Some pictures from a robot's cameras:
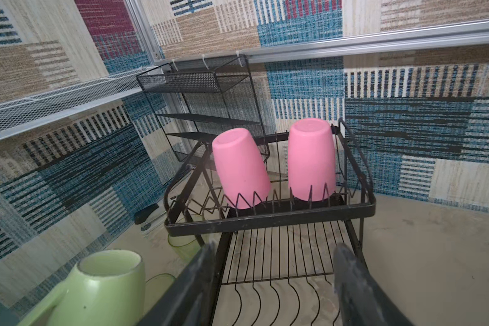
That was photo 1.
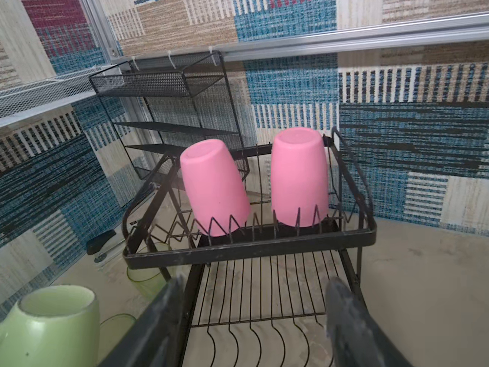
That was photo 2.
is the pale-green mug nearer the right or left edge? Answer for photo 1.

Left.

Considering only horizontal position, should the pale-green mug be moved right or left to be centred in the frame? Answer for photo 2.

Right.

